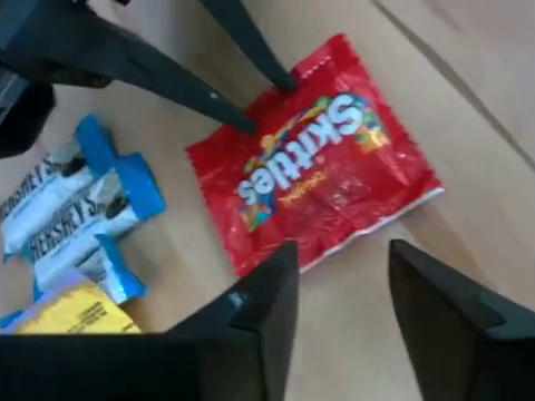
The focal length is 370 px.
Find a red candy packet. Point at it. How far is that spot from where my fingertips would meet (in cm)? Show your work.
Where the fingertips would meet: pixel (352, 260), depth ~ 10.9 cm
Red candy packet: pixel (309, 183), depth ~ 13.4 cm
Ahead = object depth - fingertip depth = 13.4 - 10.9 = 2.5 cm
Right of the fingertips ~ -1.3 cm
Down from the fingertips ~ -2.4 cm
Straight-line distance = sqrt(ahead**2 + right**2 + down**2) = sqrt(2.5**2 + (-1.3)**2 + (-2.4)**2) = 3.7 cm
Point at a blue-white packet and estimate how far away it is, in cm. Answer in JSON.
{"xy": [78, 163], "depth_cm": 17.7}
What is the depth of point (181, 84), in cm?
13.0
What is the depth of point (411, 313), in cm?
8.8
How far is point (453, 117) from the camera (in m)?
0.126
